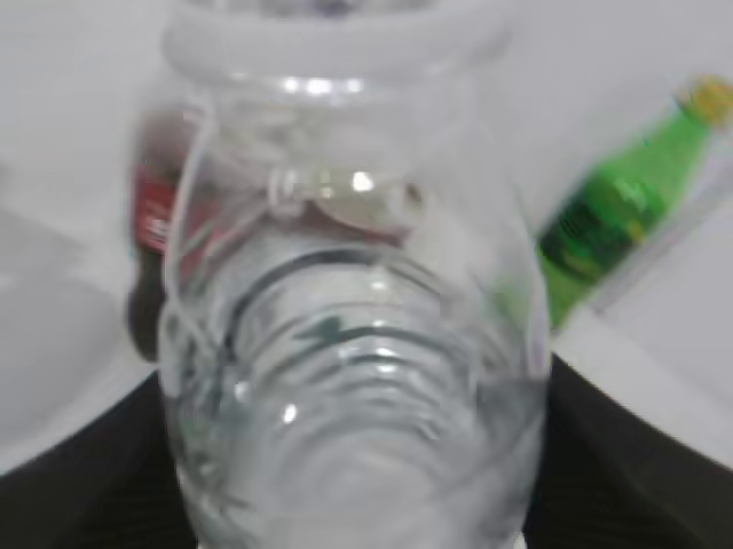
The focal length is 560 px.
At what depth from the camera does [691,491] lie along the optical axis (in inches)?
2.55

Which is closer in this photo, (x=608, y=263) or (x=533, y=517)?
(x=533, y=517)

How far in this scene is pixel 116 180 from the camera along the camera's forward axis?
0.440 m

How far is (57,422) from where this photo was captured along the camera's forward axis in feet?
1.045

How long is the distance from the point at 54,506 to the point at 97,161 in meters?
0.436

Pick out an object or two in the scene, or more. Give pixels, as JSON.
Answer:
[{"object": "cestbon", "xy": [354, 365]}]

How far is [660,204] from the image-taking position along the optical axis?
329 mm

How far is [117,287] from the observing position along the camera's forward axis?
1.252ft

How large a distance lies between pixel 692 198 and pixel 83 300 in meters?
0.426

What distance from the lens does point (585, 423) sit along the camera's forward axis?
82mm

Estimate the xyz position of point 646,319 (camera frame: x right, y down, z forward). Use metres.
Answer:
(0.227, 0.054, 0.463)

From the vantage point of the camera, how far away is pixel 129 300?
1.231 ft

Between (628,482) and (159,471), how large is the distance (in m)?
0.061

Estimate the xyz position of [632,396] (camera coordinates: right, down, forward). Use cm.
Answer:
(19.6, 10.6, 42.1)

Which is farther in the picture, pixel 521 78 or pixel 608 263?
pixel 521 78

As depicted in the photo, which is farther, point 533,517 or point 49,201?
point 49,201

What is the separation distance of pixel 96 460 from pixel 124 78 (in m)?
0.467

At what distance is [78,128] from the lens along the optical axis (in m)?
0.465
